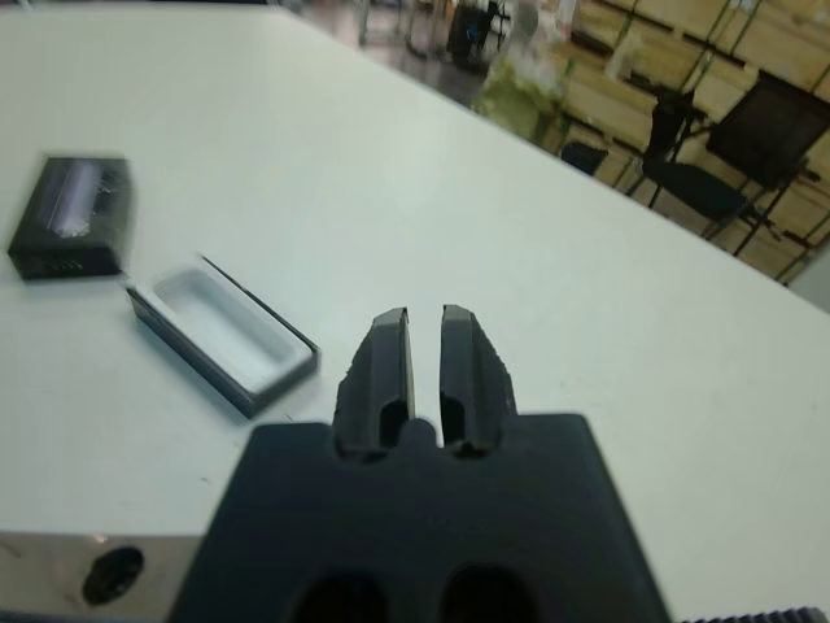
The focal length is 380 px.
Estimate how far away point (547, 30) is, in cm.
216.9
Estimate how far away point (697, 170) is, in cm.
190.6
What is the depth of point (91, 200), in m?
0.25
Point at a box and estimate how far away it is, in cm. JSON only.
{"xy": [227, 334], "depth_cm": 23.5}
